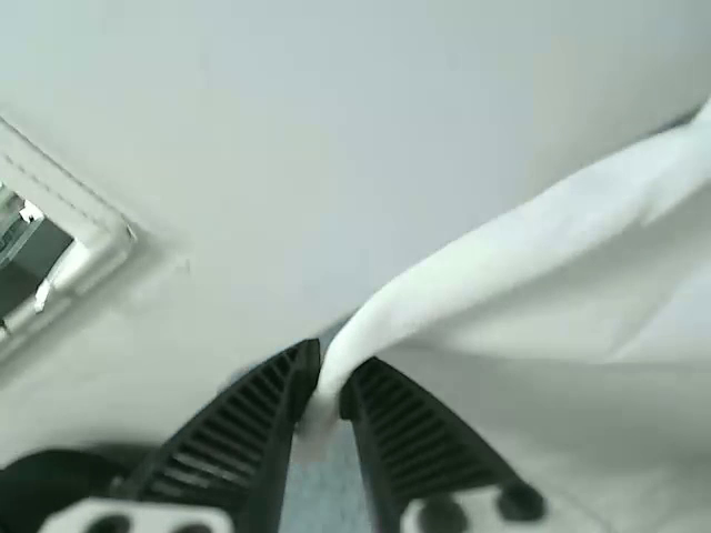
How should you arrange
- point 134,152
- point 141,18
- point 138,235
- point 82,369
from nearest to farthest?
point 141,18
point 134,152
point 138,235
point 82,369

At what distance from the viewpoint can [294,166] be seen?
553 mm

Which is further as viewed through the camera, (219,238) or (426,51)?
(219,238)

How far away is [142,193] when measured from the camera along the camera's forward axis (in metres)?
0.57

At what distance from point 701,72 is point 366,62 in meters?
0.34

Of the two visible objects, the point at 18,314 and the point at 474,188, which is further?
the point at 18,314

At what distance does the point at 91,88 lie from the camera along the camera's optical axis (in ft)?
1.65

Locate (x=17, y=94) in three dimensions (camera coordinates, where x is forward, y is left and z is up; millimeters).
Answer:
(505, 338, 174)

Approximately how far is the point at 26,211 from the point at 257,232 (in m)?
0.27

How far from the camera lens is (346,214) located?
0.59 metres

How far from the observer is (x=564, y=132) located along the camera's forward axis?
0.53 m

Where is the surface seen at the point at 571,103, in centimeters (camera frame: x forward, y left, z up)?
(51.5, -22.3, 16.7)

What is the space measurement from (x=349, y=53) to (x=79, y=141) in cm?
30.1

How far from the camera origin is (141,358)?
0.74 metres

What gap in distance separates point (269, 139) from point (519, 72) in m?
0.26

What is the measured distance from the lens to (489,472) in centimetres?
8.8

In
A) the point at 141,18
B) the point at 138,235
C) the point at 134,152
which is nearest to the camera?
the point at 141,18

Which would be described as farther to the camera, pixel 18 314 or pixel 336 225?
pixel 18 314

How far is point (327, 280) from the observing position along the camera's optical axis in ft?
2.14

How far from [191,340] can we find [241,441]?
2.164 feet

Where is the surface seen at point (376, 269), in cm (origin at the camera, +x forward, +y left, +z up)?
(64.2, -2.9, -0.2)

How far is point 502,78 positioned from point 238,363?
1.708 ft

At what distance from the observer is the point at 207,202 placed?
58.1 cm
